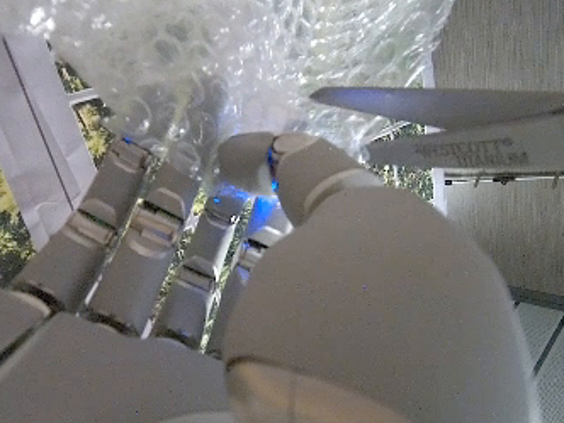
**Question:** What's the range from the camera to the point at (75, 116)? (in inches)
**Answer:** I'd say 17.9 in.

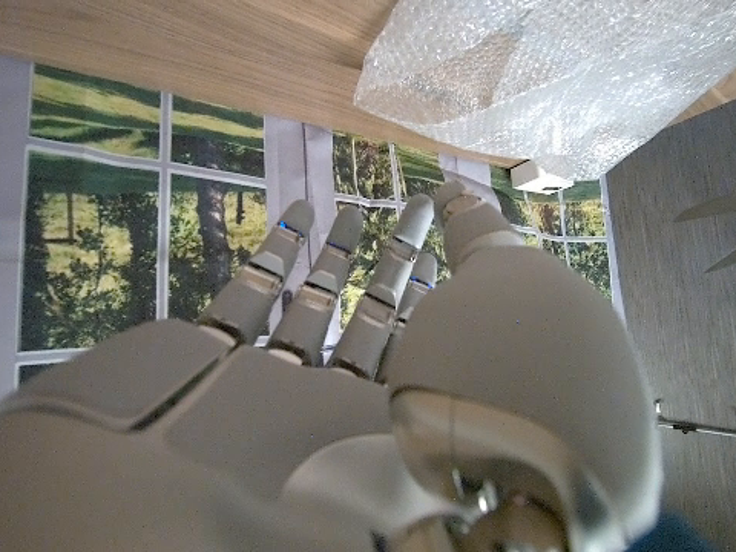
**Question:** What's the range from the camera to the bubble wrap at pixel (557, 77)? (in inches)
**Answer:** I'd say 15.5 in.

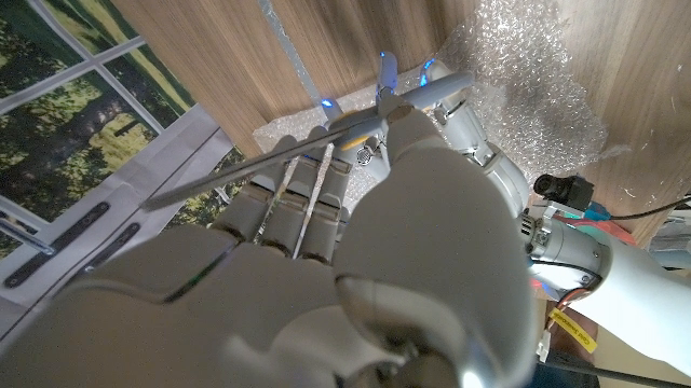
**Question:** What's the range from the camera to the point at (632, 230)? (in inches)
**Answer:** I'd say 15.1 in.

